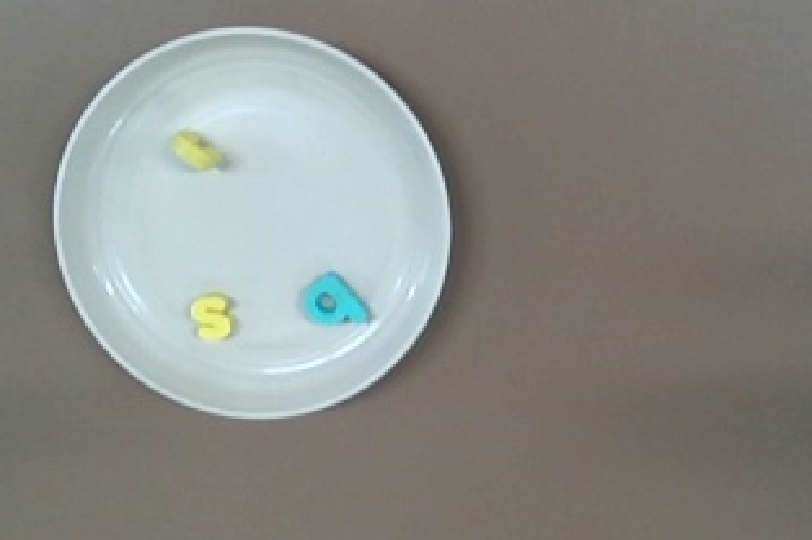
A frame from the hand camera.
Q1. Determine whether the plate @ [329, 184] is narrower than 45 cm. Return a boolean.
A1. True

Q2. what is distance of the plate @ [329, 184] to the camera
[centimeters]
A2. 51.3 cm.

